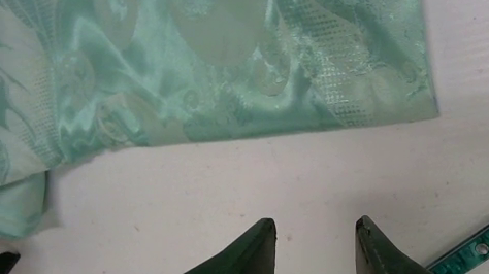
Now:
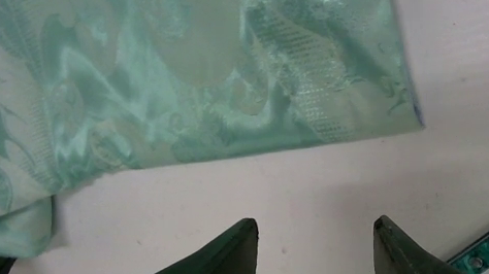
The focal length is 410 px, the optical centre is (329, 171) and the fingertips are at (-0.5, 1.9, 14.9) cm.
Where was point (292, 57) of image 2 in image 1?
[316, 40]
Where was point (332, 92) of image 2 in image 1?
[354, 76]
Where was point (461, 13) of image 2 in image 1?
[483, 8]
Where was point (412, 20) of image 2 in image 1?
[438, 10]
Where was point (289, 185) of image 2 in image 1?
[301, 170]
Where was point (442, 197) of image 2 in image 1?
[452, 185]
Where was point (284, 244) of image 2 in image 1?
[290, 231]
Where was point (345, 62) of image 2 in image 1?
[369, 47]
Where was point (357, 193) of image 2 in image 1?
[369, 180]
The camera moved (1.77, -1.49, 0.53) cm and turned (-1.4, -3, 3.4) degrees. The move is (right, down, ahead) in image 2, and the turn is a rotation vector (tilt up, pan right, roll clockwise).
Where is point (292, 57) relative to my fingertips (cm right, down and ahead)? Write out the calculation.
Match in image 1: (316, 40)
Lens distortion: small
With the camera's turn undone = (316, 40) rotated by (1.4, 3, -3.4) degrees = (329, 29)
Disparity in x = 329 − 292 = 37 px
Pixels from centre = 329 − 329 = 0 px
Depth = (focal length × move right − pixels from centre × move ahead) ÷ disparity = (410 × 1.77 − 0 × 0.53) ÷ 37 = (725.7 − 0) ÷ 37 = 725.7 ÷ 37 = 19.6 cm
Right of the camera = (x − centre x) × depth ÷ focal length = (292 − 329) × 19.6 ÷ 410 = -1.8 cm
Down from the camera = (y − centre y) × depth ÷ focal length = (57 − 171) × 19.6 ÷ 410 = -5.4 cm
From the fingertips = (right, down, depth) − fingertips = (-1.8, -5.4, 19.6) − (-0.5, 1.9, 14.9) = (-1.3, -7.3, 4.7) cm
Between the fingers? no
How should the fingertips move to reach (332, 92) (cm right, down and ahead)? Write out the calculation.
Match in image 1: (354, 76)
Lens distortion: small
With the camera's turn undone = (354, 76) rotated by (1.4, 3, -3.4) degrees = (370, 63)
Disparity in x = 370 − 332 = 38 px
Pixels from centre = 370 − 329 = 41 px
Depth = (focal length × move right − pixels from centre × move ahead) ÷ disparity = (410 × 1.77 − 41 × 0.53) ÷ 38 = (725.7 − 21.73) ÷ 38 = 703.97 ÷ 38 = 18.5 cm
Right of the camera = (x − centre x) × depth ÷ focal length = (332 − 329) × 18.5 ÷ 410 = 0.1 cm
Down from the camera = (y − centre y) × depth ÷ focal length = (92 − 171) × 18.5 ÷ 410 = -3.6 cm
From the fingertips = (right, down, depth) − fingertips = (0.1, -3.6, 18.5) − (-0.5, 1.9, 14.9) = (0.6, -5.5, 3.6) cm
Between the fingers? no
